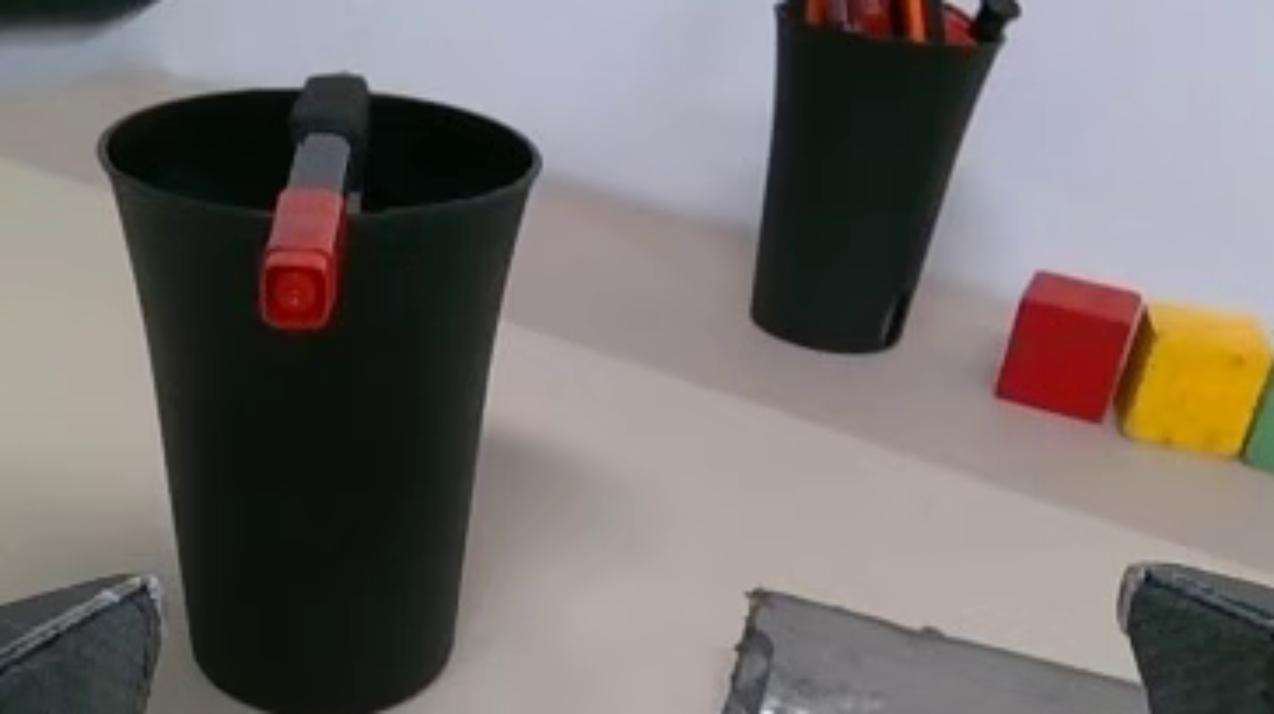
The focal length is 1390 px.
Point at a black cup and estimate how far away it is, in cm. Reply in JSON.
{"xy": [838, 271], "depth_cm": 50.2}
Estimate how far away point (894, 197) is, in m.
0.486
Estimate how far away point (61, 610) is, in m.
0.088
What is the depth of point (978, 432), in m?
0.466
